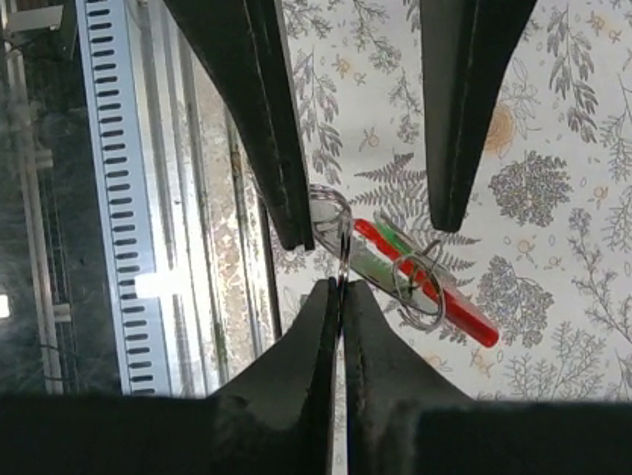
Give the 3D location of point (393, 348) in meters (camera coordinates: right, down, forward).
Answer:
(0.013, 0.018, 0.097)

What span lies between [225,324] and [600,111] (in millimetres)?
341

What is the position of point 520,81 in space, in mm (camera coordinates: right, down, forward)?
(160, -122, 452)

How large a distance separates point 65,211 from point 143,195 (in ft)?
0.216

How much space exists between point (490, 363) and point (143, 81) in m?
0.356

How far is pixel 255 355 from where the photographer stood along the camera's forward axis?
48.2 centimetres

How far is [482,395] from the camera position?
18.38 inches

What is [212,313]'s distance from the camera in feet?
1.585

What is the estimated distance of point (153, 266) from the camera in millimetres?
485

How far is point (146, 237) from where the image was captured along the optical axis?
19.08 inches

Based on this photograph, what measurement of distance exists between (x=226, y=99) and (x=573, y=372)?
43.8cm

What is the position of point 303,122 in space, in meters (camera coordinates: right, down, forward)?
(-0.009, -0.092, 0.469)

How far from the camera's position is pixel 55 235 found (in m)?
0.491

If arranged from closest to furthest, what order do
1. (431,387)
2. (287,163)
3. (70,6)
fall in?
(431,387) < (287,163) < (70,6)

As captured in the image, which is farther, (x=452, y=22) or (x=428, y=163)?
(x=428, y=163)

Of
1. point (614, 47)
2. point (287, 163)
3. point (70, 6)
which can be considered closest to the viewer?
point (287, 163)

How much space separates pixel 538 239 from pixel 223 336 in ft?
0.857

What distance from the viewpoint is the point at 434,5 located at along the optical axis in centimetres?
11.3

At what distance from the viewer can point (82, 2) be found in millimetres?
479

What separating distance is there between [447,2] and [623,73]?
415 mm

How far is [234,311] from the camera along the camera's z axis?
482mm

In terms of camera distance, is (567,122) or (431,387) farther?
(567,122)

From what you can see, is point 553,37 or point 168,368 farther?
point 168,368
